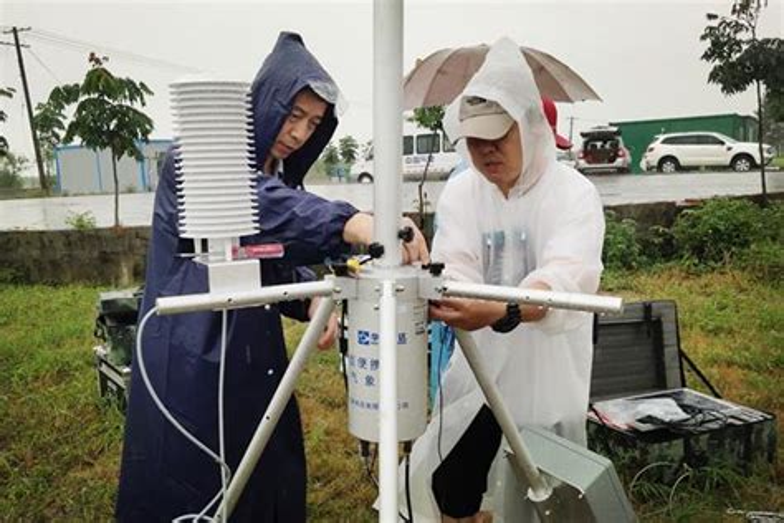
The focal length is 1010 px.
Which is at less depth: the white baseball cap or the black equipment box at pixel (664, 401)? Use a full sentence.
Looking at the white baseball cap and the black equipment box at pixel (664, 401), the camera sits closer to the white baseball cap.
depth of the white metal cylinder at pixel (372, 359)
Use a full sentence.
The distance from the camera to the white metal cylinder at pixel (372, 359) is 2.22 metres.
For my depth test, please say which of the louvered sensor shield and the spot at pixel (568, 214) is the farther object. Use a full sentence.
When the louvered sensor shield and the spot at pixel (568, 214) are compared by camera distance, the farther is the spot at pixel (568, 214).
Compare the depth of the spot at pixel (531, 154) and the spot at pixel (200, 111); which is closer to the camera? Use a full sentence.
Looking at the spot at pixel (531, 154) and the spot at pixel (200, 111), the camera sits closer to the spot at pixel (200, 111).
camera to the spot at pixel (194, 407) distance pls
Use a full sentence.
In this image, the depth of the spot at pixel (194, 407) is roughly 2.70 metres.
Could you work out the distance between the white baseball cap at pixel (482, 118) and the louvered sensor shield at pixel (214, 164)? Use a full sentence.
The segment joining the white baseball cap at pixel (482, 118) and the louvered sensor shield at pixel (214, 164) has a length of 0.99 metres.
